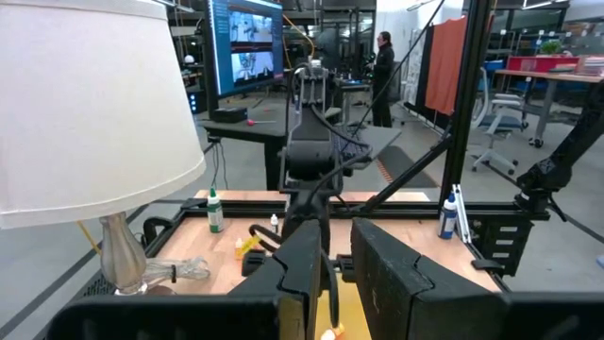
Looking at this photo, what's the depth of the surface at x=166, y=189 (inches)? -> 13.5 inches
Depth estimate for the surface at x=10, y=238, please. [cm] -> 217.4 centimetres
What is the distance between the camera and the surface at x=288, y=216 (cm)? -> 35.0 centimetres
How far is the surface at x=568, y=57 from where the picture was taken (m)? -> 3.319 metres
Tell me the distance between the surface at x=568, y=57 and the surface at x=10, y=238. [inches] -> 213.6 inches
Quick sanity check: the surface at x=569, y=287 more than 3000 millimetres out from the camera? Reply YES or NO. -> NO
